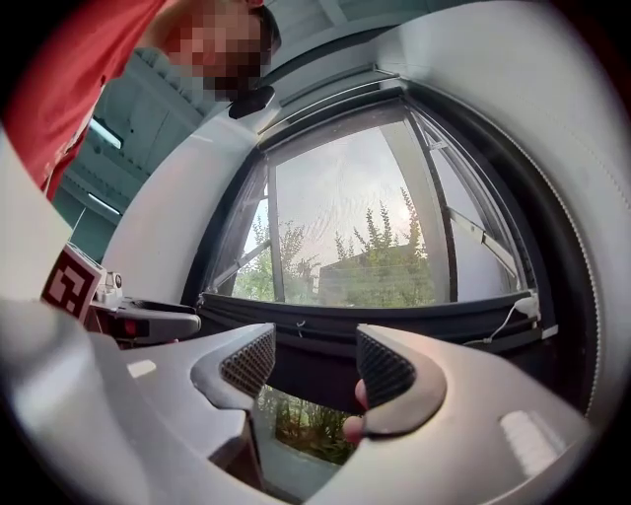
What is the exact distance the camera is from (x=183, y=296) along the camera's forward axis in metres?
0.342

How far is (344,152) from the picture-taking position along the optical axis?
54.8 centimetres

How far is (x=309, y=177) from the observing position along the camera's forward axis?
0.622 m

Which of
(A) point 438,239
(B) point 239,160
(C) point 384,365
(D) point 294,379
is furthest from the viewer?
(B) point 239,160

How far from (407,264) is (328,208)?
13.99 inches

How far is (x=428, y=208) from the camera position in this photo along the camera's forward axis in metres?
0.419

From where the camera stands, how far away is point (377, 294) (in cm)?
49.1

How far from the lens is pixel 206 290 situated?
14.56 inches

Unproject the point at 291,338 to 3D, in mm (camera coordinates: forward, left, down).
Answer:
(188, 30, 118)

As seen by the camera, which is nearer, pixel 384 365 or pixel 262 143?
pixel 384 365

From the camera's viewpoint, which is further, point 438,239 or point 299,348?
point 438,239

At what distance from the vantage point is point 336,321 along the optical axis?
6.87 inches

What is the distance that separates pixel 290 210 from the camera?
0.662 metres

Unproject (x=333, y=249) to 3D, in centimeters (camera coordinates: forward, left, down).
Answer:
(56.9, -7.9, -1.3)

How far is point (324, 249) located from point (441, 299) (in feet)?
1.476

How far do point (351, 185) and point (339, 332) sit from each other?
0.524m

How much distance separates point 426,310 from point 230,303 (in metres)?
0.330
